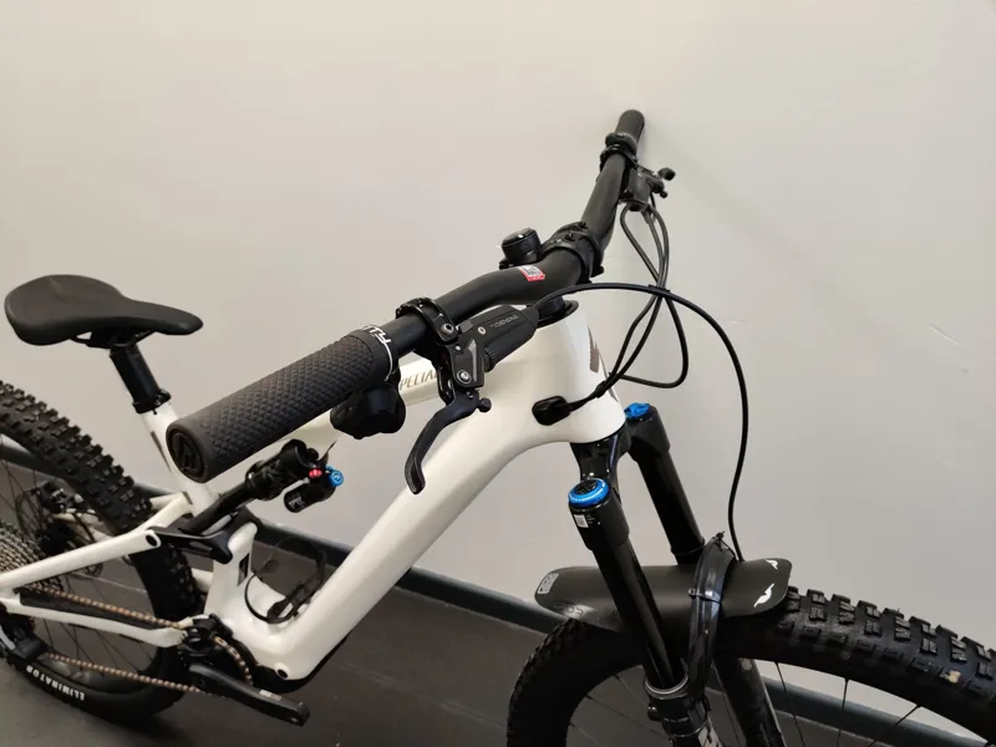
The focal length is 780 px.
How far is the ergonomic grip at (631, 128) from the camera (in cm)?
93.6
